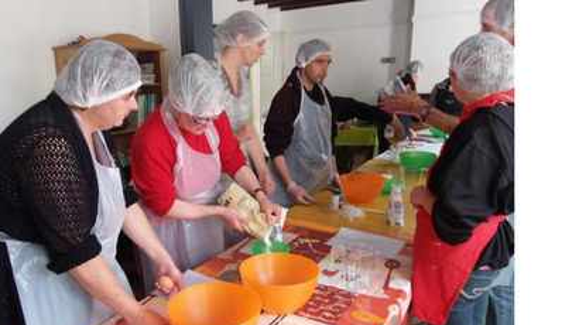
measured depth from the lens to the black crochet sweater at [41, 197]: 4 feet
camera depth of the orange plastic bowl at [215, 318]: 5 feet
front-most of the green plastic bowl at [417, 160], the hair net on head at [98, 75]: the hair net on head
